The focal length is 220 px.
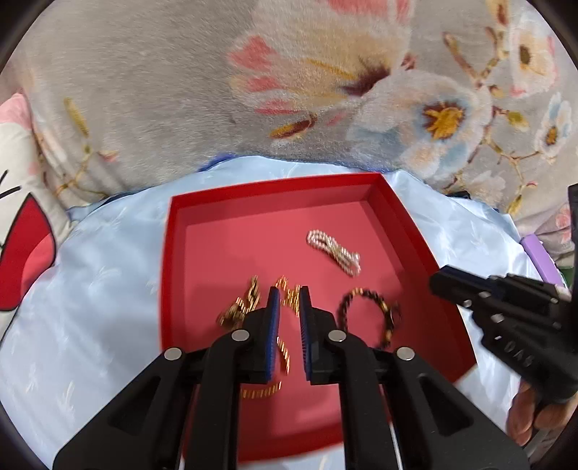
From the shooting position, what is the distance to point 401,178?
10.84 inches

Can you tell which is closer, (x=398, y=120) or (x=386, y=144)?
(x=398, y=120)

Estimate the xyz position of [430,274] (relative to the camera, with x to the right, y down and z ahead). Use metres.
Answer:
(0.139, 0.039, 0.185)

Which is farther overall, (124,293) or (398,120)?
(398,120)

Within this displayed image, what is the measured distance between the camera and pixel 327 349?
0.240 feet

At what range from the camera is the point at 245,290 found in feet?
0.666

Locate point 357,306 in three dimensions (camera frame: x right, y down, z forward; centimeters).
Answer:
(6.5, 6.9, 20.0)

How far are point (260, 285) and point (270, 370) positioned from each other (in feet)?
0.461

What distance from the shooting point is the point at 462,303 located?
0.111m

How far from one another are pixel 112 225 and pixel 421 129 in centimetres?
42.1

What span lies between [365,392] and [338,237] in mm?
203

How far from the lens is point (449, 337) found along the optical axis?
153 millimetres

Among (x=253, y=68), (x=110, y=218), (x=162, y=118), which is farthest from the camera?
(x=110, y=218)

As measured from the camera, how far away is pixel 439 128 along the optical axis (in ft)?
0.707

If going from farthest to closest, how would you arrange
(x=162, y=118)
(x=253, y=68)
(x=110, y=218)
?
(x=110, y=218) > (x=162, y=118) > (x=253, y=68)

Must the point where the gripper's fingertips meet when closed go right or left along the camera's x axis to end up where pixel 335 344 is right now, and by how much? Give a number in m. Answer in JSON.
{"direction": "right", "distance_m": 0.017}

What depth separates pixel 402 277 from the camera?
0.219 m

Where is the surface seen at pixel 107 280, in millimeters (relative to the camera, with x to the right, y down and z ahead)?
(-205, 52, 184)

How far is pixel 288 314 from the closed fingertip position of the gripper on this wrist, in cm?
7.3

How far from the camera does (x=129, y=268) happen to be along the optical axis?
0.201 metres

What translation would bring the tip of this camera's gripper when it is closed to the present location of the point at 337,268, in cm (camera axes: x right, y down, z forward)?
(5.0, -0.1, 9.3)

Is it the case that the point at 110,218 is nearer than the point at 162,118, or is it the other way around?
the point at 162,118

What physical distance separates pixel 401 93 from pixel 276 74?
139 mm

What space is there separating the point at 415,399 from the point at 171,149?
0.317m

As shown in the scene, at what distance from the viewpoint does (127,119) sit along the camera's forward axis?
0.187 m

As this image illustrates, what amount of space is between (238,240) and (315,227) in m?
0.087

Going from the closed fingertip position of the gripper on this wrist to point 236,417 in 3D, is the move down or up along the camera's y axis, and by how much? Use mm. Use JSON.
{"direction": "down", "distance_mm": 17}
